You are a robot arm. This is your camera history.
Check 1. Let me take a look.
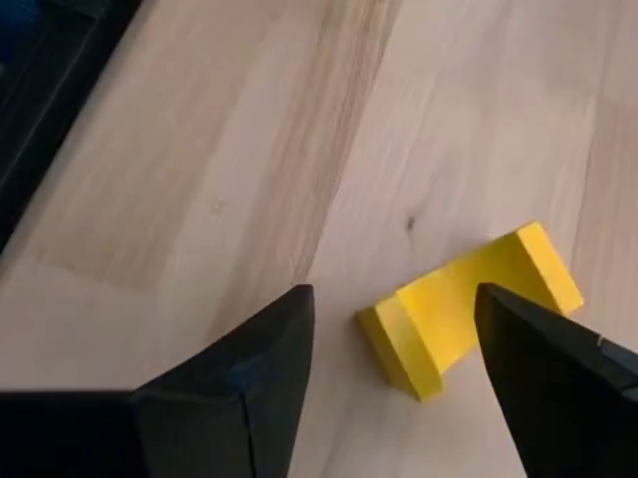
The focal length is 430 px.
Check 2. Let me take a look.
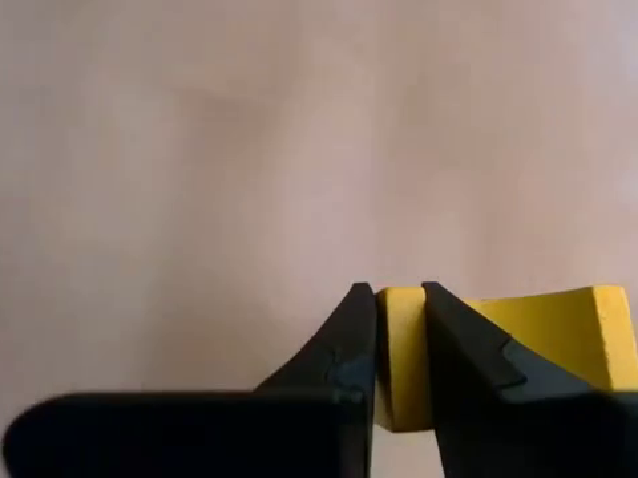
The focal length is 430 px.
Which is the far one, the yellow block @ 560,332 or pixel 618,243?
pixel 618,243

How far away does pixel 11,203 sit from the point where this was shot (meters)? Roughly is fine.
0.17

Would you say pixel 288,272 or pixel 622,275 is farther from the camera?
pixel 622,275

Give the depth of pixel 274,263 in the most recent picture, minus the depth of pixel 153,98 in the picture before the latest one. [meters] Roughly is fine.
0.03

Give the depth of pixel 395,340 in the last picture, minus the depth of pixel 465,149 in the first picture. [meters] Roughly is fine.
-0.08

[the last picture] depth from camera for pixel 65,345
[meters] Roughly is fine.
0.16

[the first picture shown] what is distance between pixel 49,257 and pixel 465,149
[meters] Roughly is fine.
0.15

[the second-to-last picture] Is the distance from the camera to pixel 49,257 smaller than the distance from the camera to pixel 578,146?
yes

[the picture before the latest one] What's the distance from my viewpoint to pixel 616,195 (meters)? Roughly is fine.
0.17

